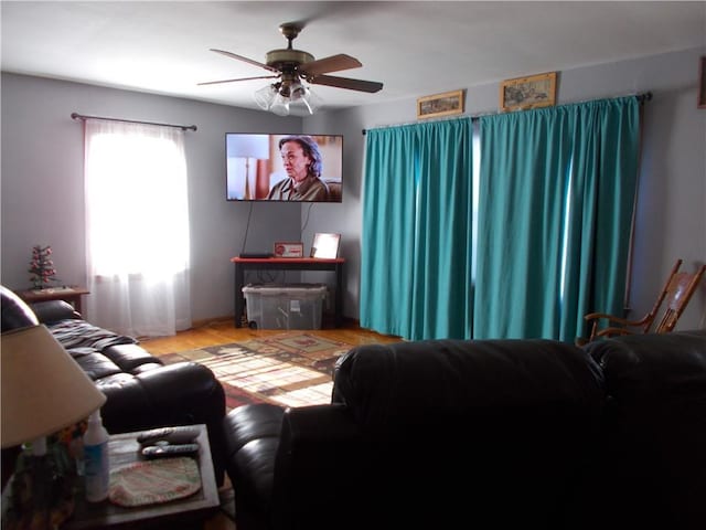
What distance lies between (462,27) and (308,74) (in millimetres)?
936

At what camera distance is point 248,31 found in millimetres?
3146

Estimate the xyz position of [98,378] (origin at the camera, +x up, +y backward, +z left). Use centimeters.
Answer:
(-55, -254, 123)

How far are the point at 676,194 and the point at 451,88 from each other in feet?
6.69

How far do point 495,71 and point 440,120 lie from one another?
0.78 metres

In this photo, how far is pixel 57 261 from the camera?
4602mm

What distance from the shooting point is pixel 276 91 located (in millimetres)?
3244

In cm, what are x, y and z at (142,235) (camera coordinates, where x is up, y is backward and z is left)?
(28, -501, 201)

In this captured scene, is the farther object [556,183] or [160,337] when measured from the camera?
[160,337]

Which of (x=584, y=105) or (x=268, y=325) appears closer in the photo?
(x=584, y=105)

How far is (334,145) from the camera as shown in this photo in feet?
17.6

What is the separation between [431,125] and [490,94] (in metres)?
0.60

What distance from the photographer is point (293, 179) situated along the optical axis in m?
5.41

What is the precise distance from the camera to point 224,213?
226 inches

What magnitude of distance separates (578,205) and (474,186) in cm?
97

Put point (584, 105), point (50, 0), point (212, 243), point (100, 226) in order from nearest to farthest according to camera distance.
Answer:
point (50, 0) → point (584, 105) → point (100, 226) → point (212, 243)

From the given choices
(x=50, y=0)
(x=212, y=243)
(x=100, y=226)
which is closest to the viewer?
(x=50, y=0)

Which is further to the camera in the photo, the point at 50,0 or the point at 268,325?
the point at 268,325

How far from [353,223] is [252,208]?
119 cm

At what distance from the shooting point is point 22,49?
11.7 feet

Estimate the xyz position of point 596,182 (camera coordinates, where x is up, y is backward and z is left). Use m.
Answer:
(0.58, -3.71, -1.72)

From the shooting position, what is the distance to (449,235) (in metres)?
4.62

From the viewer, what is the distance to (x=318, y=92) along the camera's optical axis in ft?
15.9
